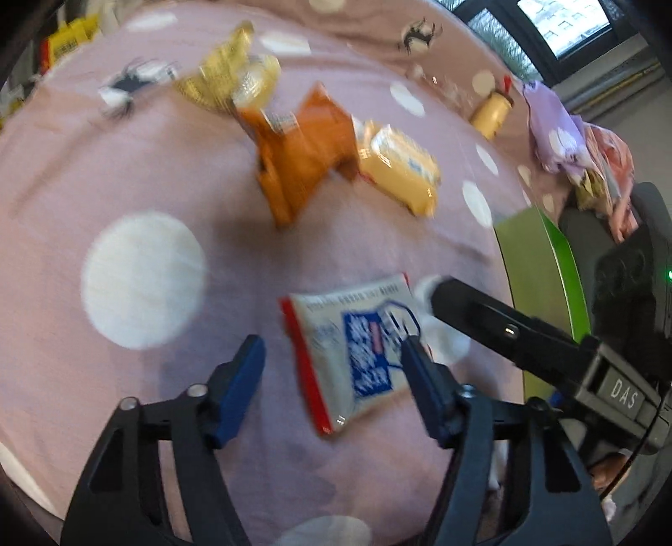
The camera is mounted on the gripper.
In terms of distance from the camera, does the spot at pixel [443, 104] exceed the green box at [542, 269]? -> Yes.
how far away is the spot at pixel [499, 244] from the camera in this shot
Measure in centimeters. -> Roughly 28.5 cm.
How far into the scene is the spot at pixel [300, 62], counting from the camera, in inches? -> Approximately 8.5 in.
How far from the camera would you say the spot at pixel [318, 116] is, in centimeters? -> It's about 11.9 cm away.
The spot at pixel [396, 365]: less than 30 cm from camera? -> Yes.
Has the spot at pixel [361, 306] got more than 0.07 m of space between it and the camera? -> Yes.
